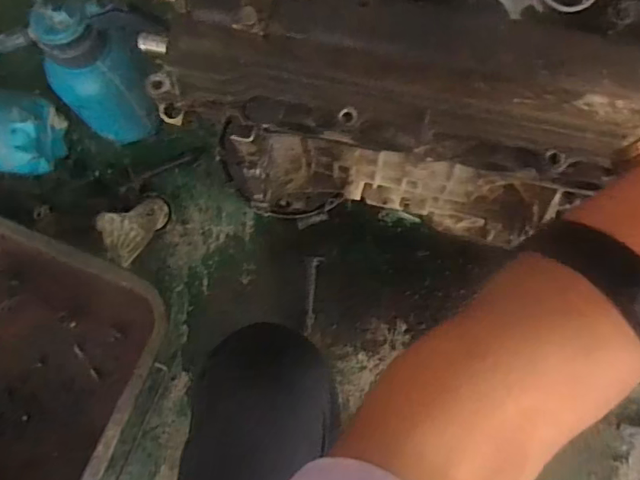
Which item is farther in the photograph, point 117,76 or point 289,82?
point 117,76

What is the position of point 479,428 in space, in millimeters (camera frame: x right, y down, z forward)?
(59, 70, 192)

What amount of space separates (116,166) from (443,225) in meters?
0.555

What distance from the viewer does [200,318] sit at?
2.788ft

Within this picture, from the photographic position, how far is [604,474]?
30.86 inches

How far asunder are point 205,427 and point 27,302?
1.820 ft

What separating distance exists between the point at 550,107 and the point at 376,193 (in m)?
0.379

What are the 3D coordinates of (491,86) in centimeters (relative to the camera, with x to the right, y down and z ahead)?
(10.3, -9.2, 31.1)

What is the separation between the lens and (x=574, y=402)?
19.9 centimetres

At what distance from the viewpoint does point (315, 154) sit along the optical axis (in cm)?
63.2

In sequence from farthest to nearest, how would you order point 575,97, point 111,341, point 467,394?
point 111,341
point 575,97
point 467,394

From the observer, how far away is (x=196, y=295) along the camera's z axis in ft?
2.807

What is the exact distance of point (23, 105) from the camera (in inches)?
32.53

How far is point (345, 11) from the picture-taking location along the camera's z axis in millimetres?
295

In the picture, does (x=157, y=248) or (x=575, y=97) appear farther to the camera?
(x=157, y=248)

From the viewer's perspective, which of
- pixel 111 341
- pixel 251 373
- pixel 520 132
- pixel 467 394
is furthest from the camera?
pixel 111 341

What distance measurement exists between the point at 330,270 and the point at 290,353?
373 millimetres

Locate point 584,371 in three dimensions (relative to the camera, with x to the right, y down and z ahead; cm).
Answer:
(10.0, 5.0, 19.6)

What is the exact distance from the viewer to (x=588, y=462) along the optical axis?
78.7 centimetres

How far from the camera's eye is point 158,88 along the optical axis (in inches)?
14.60

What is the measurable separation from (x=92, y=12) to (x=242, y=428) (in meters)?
0.560

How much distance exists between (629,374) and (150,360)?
2.162ft

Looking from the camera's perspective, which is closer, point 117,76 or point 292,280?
point 117,76
